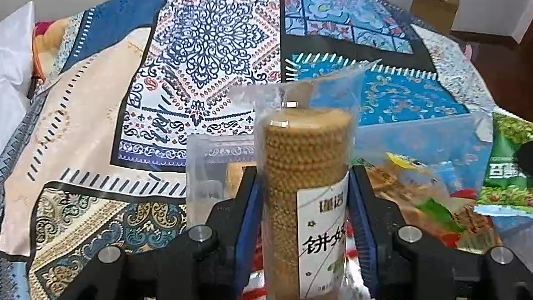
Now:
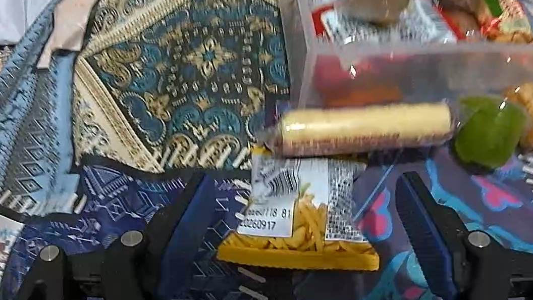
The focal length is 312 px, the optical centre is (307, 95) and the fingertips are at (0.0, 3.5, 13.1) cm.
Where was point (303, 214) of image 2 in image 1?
out of view
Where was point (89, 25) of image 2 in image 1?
[32, 233]
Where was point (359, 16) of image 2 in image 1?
out of view
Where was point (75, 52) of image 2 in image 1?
[27, 259]
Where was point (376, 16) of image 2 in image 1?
out of view
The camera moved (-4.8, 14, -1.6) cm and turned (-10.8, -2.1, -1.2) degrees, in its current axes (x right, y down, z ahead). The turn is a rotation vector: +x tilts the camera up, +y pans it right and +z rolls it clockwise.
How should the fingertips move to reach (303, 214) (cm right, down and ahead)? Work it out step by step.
In image 1: out of view, so can't triangulate
Depth by eye ≈ 11.7 cm
Right of the camera ≈ -0.2 cm
Down from the camera ≈ 4.7 cm
Offset = (right, down, depth) − fingertips = (-0.2, 4.7, 11.7) − (0.0, 3.5, 13.1) = (-0.2, 1.2, -1.4) cm
Would closing now pinch that exact spot? yes
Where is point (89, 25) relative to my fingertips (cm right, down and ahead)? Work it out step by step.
In image 1: (32, 233)
Lens distortion: too large to triangulate
Depth by eye ≈ 21.2 cm
Right of the camera ≈ -18.5 cm
Down from the camera ≈ -6.0 cm
Offset = (right, down, depth) − fingertips = (-18.5, -6.0, 21.2) − (0.0, 3.5, 13.1) = (-18.5, -9.5, 8.1) cm
Would closing now pinch that exact spot? no
